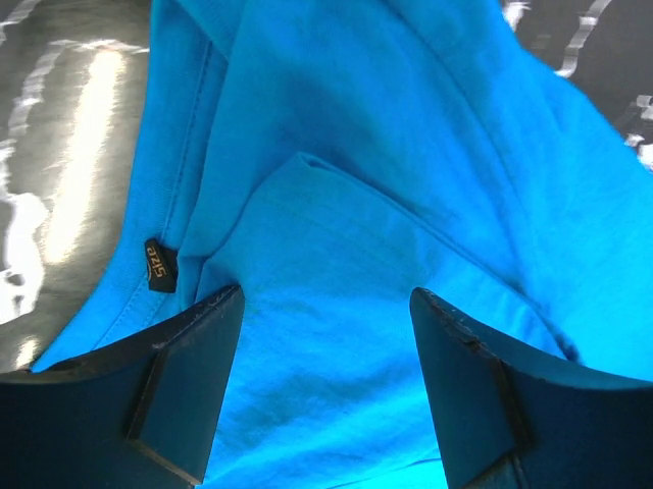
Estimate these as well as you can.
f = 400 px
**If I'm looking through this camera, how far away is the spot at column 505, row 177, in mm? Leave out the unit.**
148

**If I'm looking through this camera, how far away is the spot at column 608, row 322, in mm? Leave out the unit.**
196

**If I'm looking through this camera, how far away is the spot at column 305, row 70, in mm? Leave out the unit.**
119

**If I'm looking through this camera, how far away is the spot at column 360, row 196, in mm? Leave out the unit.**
139

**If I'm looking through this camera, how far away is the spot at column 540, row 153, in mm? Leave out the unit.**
146

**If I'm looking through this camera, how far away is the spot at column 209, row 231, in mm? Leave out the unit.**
137

